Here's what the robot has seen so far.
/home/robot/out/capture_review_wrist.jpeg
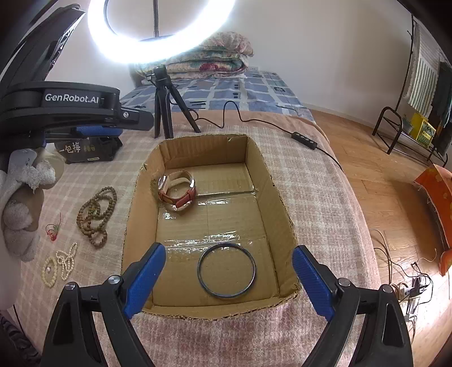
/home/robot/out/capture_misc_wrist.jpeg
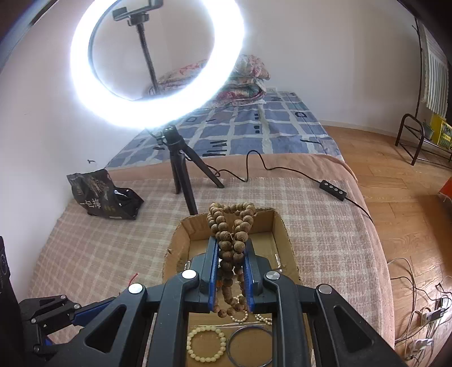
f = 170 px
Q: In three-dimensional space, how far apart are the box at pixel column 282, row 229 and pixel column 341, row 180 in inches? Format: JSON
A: {"answer_in": 10.7}
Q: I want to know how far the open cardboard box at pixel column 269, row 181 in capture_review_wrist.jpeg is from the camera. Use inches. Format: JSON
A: {"answer_in": 9.0}
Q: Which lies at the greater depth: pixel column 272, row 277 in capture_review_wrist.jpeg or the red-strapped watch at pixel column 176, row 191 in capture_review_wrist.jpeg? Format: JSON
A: {"answer": "red-strapped watch at pixel column 176, row 191 in capture_review_wrist.jpeg"}
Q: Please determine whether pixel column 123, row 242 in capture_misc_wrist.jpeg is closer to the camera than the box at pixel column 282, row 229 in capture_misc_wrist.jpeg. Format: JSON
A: {"answer": false}
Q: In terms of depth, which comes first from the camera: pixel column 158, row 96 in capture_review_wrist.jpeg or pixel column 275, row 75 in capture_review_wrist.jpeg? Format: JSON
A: {"answer": "pixel column 158, row 96 in capture_review_wrist.jpeg"}
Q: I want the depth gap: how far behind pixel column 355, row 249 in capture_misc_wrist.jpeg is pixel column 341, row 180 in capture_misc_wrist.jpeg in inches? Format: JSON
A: {"answer_in": 5.4}
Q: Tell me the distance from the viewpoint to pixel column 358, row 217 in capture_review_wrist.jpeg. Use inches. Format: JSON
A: {"answer_in": 10.0}
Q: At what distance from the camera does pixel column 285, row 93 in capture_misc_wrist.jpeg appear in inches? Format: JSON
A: {"answer_in": 45.3}
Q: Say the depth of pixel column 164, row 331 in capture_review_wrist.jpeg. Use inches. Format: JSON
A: {"answer_in": 5.9}
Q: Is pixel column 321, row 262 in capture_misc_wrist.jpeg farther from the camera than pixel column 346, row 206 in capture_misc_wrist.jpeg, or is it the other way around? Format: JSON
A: {"answer": "pixel column 346, row 206 in capture_misc_wrist.jpeg"}
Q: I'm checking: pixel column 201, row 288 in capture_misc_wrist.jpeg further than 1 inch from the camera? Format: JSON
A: {"answer": true}
